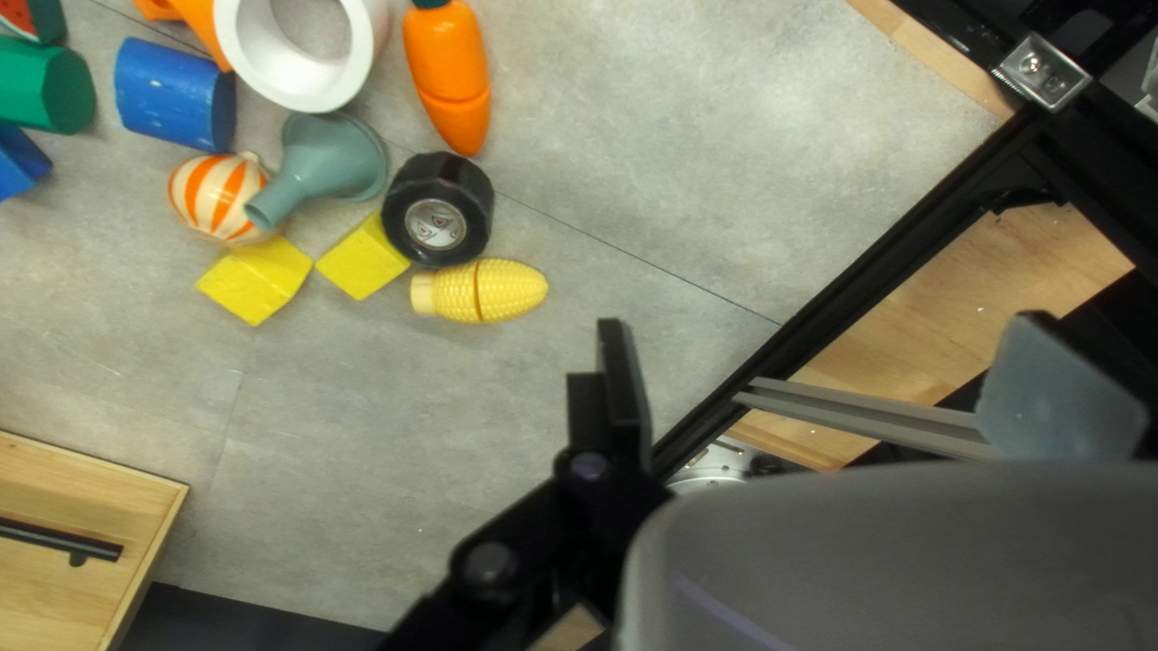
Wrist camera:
Moving the grey-green funnel away from the photo's centre by pulling: which side is the puller on, right or left?
left

If the grey-green funnel were pushed to the right in the image, would it end up nearer the photo's centre?
yes

